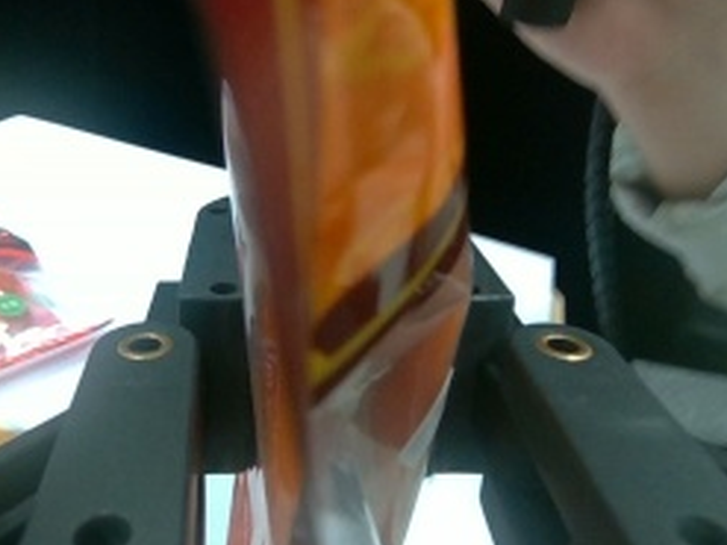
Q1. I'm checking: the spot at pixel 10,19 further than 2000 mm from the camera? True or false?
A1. False

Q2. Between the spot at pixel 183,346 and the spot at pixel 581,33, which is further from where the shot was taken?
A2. The spot at pixel 581,33

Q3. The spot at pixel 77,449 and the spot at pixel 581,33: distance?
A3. 242 mm

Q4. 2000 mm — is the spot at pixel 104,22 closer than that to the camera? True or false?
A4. True

